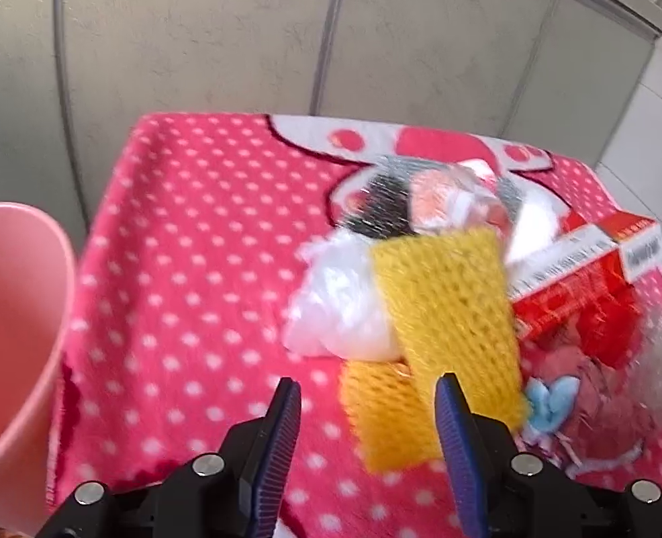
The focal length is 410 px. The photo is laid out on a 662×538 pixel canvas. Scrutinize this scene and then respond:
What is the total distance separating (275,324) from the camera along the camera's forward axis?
20.9 cm

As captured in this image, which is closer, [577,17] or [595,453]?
[595,453]

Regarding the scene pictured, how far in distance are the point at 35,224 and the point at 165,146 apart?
0.379ft

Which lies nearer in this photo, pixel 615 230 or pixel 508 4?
pixel 615 230

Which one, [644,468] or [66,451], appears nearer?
[66,451]

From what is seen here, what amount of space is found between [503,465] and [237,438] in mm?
61

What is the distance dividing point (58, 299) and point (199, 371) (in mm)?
183

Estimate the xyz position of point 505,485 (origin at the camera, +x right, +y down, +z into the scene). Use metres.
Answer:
(0.035, 0.044, 0.071)

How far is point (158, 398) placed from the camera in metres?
0.166

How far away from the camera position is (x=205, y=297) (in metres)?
0.213

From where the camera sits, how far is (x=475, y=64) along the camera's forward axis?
2.018ft

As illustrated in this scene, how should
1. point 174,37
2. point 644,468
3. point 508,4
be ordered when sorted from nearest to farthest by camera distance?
point 644,468
point 174,37
point 508,4

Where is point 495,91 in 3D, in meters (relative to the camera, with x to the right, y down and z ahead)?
(0.294, -0.328, 0.662)

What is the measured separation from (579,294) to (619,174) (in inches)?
35.96

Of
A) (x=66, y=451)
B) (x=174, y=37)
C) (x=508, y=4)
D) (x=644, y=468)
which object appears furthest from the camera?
(x=508, y=4)

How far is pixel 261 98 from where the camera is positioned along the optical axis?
575 mm

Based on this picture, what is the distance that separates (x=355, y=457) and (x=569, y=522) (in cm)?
12.0

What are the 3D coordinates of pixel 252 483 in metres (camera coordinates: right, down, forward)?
(-0.017, 0.043, 0.074)

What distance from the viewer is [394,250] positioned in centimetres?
15.3

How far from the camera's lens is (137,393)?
0.165 meters

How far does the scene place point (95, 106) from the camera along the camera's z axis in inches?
19.52

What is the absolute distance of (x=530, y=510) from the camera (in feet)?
0.199

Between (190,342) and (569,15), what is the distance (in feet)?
2.620
